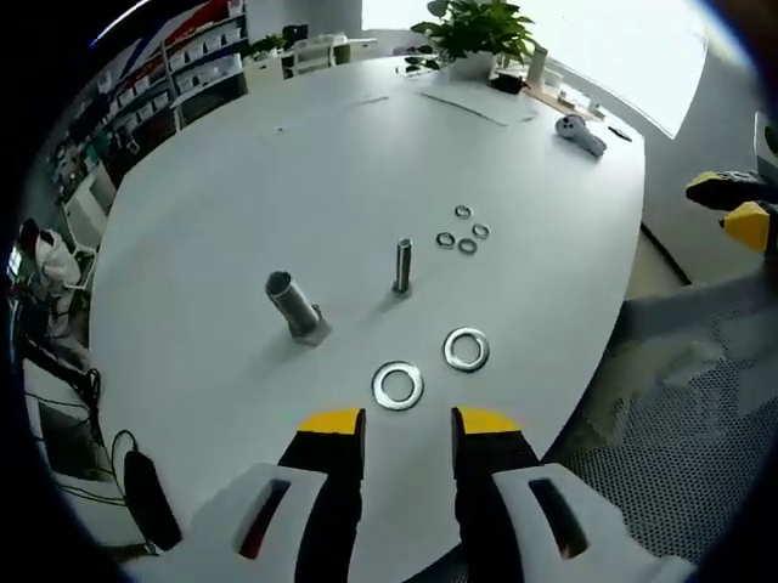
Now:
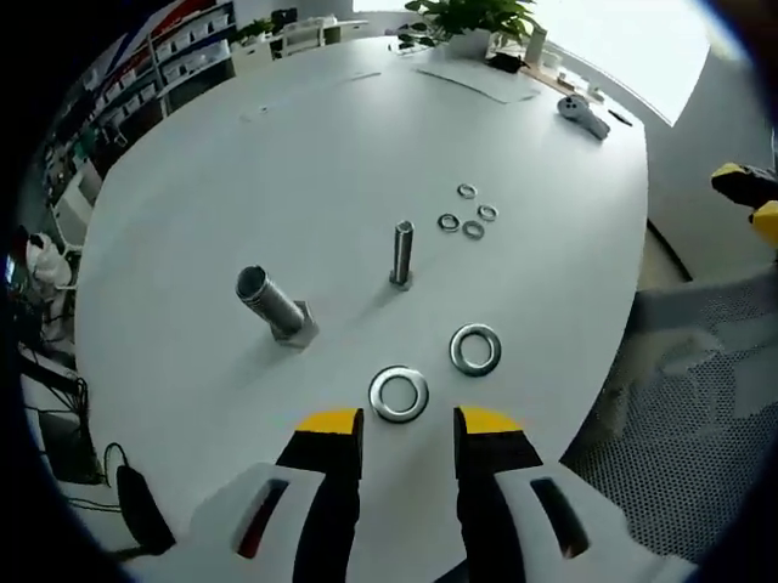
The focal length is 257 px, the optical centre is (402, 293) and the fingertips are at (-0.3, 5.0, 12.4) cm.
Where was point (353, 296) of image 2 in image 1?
[360, 302]
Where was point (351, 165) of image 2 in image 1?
[360, 187]
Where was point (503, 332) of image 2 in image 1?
[492, 336]
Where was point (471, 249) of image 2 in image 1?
[465, 263]
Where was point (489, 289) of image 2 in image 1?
[480, 298]
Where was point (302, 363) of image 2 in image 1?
[315, 359]
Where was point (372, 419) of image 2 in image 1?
[374, 408]
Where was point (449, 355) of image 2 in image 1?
[443, 353]
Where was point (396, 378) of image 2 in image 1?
[396, 372]
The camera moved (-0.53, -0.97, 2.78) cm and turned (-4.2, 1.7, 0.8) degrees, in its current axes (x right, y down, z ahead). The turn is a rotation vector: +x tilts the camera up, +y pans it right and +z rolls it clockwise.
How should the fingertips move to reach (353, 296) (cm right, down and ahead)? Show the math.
In image 1: (360, 302)
Lens distortion: small
Without the rotation = (360, 302) rotated by (4.2, -1.7, -0.8) degrees = (352, 284)
Disparity in y = 284 - 296 = -12 px
Pixels from centre = 284 - 293 = -9 px
Depth = (focal length × move down - pixels from centre × move ahead) / disparity = (257 × (-0.97) - (-9) × 2.78) / (-12) = (-249.29 - (-25.02)) / (-12) = -224.27 / (-12) = 18.7 cm
Right of the camera = (x - centre x) × depth / focal length = (353 - 402) × 18.7 / 257 = -3.6 cm
Down from the camera = (y - centre y) × depth / focal length = (296 - 293) × 18.7 / 257 = 0.2 cm
From the fingertips = (right, down, depth) - fingertips = (-3.6, 0.2, 18.7) - (-0.3, 5.0, 12.4) = (-3.3, -4.8, 6.3) cm
If I closed now, would that point be between the fingertips? no
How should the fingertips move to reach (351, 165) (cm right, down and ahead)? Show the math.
In image 1: (360, 187)
Lens distortion: small
Without the rotation = (360, 187) rotated by (4.2, -1.7, -0.8) degrees = (349, 164)
Disparity in x = 349 - 351 = -2 px, too small to triangulate
Depth ≈ 25.0 cm
Right of the camera ≈ -5.4 cm
Down from the camera ≈ -13.8 cm
From the fingertips = (right, down, depth) - fingertips = (-5.4, -13.8, 25.0) - (-0.3, 5.0, 12.4) = (-5.1, -18.8, 12.6) cm
If I closed now, would that point be between the fingertips? no
